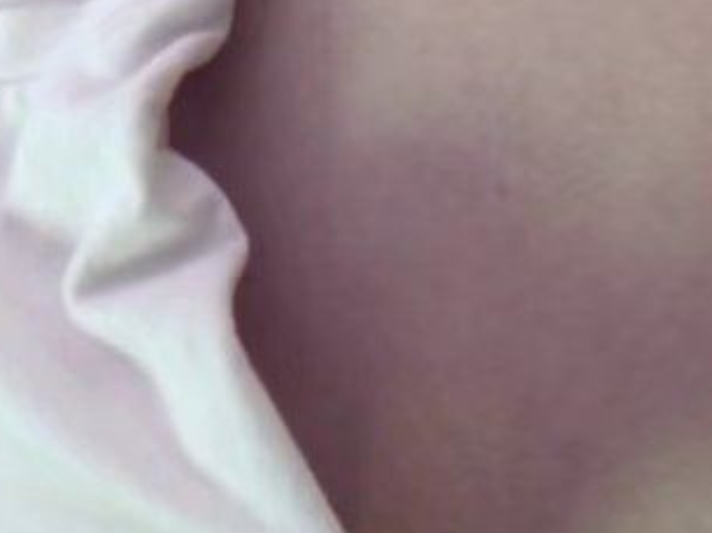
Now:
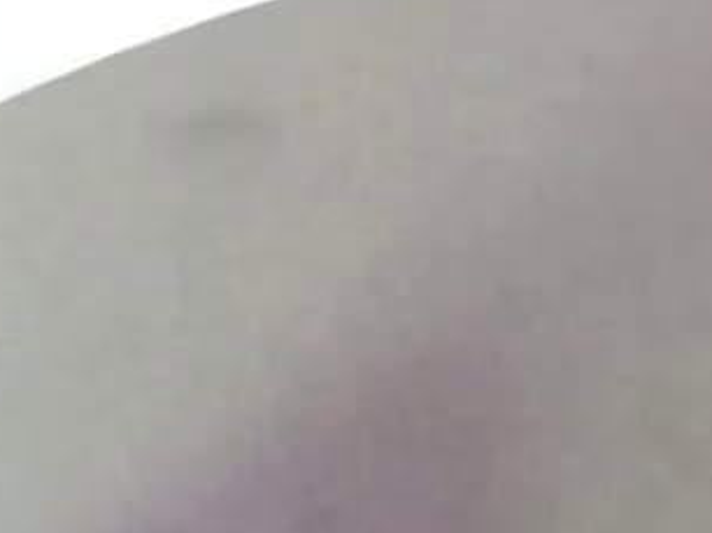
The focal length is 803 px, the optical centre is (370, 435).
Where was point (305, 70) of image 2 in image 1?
out of view
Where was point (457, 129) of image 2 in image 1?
out of view
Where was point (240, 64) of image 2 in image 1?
out of view
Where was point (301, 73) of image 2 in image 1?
out of view
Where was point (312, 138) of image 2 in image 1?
out of view
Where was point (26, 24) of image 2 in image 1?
out of view
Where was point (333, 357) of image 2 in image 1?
out of view
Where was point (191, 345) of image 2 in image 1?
out of view
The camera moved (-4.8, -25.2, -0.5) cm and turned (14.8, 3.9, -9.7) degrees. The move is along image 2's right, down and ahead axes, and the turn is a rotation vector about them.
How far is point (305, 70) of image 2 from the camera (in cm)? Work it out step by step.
Match in image 1: out of view, so can't triangulate
Depth by eye ≈ 20.1 cm
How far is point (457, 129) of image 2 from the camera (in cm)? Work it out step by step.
Match in image 1: out of view, so can't triangulate
Depth by eye ≈ 18.9 cm
